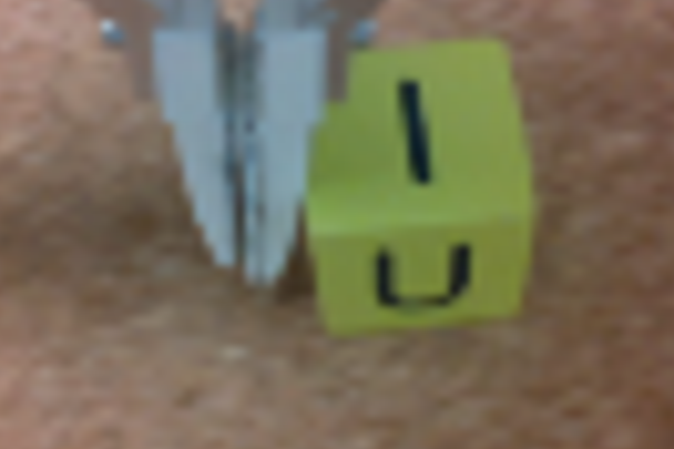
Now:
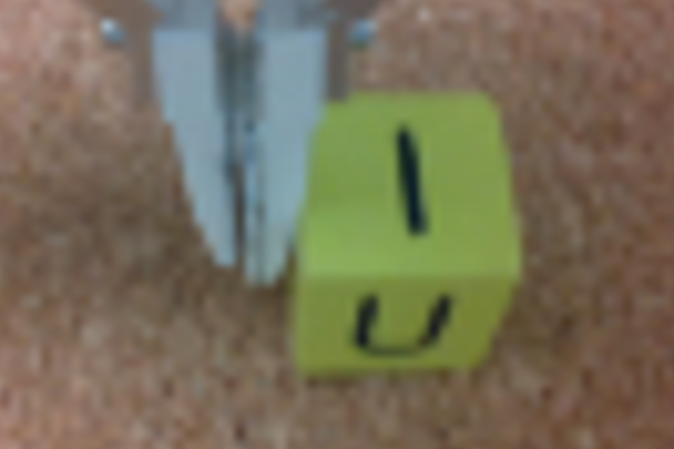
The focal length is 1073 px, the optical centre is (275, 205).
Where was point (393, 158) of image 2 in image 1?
moved
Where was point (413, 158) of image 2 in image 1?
moved
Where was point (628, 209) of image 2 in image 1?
out of view
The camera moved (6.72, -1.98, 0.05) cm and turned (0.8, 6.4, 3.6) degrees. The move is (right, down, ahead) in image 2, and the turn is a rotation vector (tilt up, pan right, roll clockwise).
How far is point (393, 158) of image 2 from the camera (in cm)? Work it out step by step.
Same point in image 1: it moved, so can't triangulate
Depth ≈ 17.0 cm
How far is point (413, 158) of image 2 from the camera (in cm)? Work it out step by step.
Same point in image 1: it moved, so can't triangulate
Depth ≈ 16.6 cm
